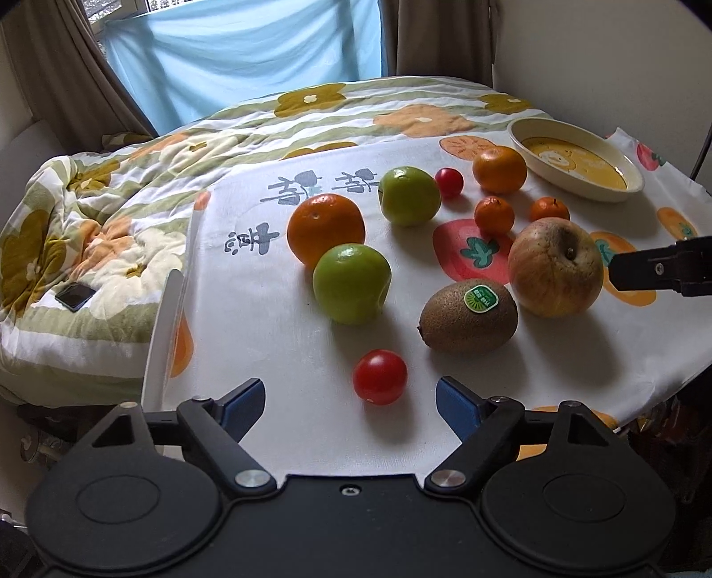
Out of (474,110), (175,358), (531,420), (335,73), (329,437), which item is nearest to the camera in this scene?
(531,420)

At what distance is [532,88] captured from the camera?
3.323 feet

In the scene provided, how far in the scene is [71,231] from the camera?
64.6 cm

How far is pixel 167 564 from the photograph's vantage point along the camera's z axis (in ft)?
0.11

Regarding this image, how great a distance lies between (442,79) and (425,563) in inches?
59.78

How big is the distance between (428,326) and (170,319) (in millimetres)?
180

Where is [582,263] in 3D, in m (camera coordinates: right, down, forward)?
(0.150, -0.029, 0.174)

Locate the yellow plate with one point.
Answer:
(632, 180)

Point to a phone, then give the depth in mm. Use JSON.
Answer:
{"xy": [74, 295], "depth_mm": 578}

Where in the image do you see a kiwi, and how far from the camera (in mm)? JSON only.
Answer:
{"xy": [470, 316], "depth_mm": 186}

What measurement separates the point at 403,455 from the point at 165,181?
0.99 meters

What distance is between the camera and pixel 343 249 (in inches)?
8.34

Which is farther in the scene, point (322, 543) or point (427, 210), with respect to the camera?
point (427, 210)

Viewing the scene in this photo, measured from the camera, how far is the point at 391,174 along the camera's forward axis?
0.863 ft

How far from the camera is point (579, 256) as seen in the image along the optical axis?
0.589ft

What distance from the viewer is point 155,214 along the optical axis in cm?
74.2

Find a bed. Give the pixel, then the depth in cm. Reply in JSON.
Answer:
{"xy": [89, 214], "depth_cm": 73.6}

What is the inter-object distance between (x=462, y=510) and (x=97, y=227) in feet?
3.46

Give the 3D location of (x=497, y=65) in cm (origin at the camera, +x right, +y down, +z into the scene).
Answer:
(69.7, -115.6, 114.3)

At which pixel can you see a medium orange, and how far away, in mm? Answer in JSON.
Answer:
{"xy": [499, 170], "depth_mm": 285}

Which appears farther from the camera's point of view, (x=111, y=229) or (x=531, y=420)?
(x=111, y=229)

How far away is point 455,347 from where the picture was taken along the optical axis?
0.19 meters

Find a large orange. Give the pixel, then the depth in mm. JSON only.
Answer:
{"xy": [326, 229], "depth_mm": 235}
